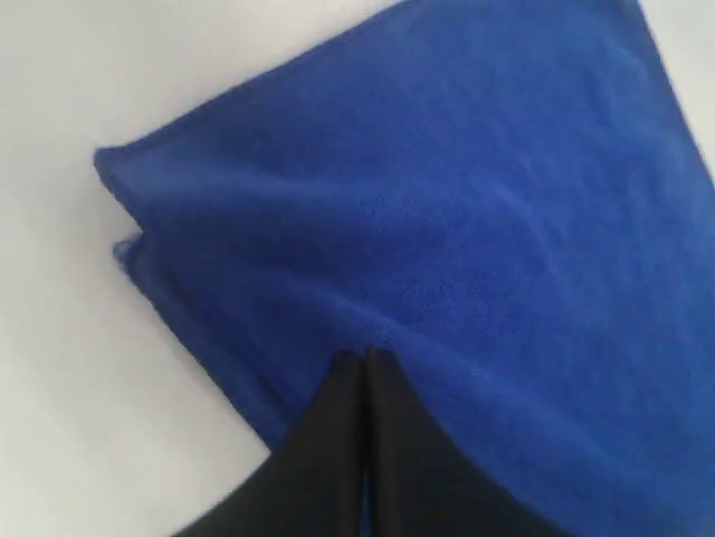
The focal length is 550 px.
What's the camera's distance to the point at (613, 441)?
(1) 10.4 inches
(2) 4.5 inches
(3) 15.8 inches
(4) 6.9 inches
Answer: (1)
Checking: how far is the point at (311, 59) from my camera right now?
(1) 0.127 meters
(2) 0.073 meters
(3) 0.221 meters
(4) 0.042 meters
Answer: (3)
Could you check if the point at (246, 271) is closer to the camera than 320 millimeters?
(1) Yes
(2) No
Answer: (1)
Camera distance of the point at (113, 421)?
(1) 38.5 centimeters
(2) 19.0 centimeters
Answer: (2)
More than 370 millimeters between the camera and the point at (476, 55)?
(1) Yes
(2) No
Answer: (2)
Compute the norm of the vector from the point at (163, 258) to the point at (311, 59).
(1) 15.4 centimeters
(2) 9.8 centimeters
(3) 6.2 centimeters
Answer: (2)
